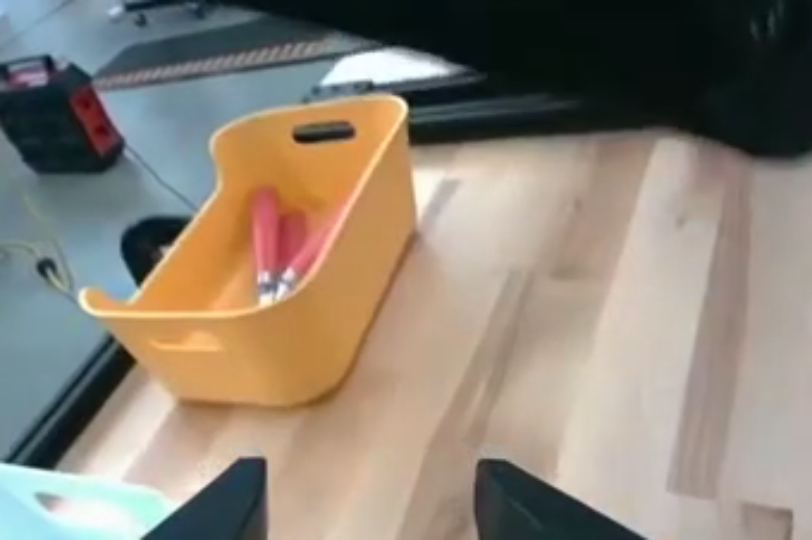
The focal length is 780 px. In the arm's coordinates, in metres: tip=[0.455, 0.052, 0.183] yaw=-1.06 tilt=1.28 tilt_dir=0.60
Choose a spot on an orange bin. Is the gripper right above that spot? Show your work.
Orange bin: pixel (230, 350)
Where the gripper would land: below the picture
Gap right in the picture ≈ -0.087 m
Gap up in the picture ≈ 0.228 m
Picture right, in the arm's axes = (cos(yaw), sin(yaw)) = (cos(-1.06), sin(-1.06)) = (0.489, -0.872)
Picture up, in the arm's axes = (-sin(yaw), cos(yaw)) = (0.872, 0.489)
Move = gap right × picture right + gap up × picture up = -0.087 × (0.489, -0.872) + 0.228 × (0.872, 0.489) = (0.156, 0.187) m
Target = tip + move = (0.455, 0.052) + (0.156, 0.187) = (0.611, 0.239) m
Length of the move = √(0.156² + 0.187²) = 0.244 m
Lined up (within 0.02 m)? 0.244 ≥ 0.02, so no
